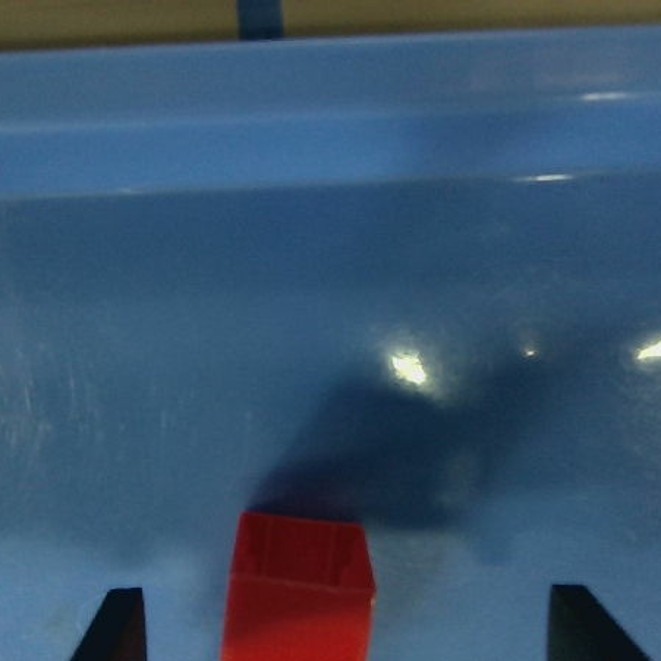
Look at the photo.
Question: what in-plane offset gets the end effector aligned with the red block located at 302,589 in the wrist cam view
Answer: 11 millimeters to the left; 9 millimeters up

